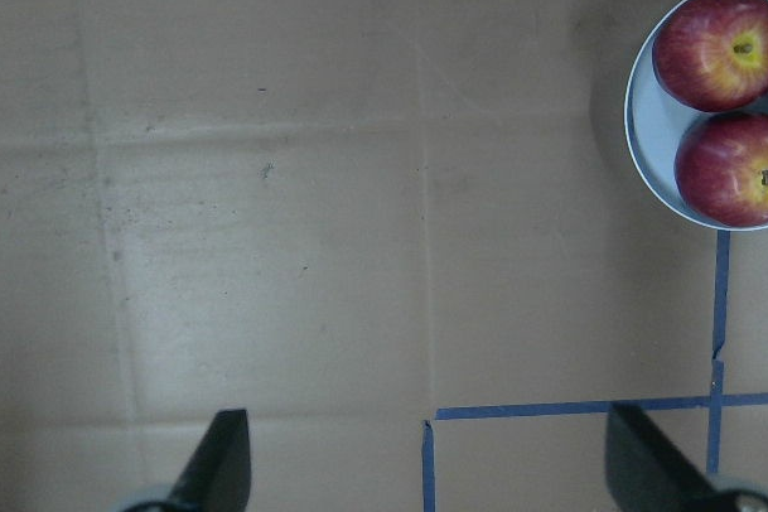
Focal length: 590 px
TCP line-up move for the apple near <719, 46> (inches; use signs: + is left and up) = (-8, 5)
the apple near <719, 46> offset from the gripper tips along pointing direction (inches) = 9
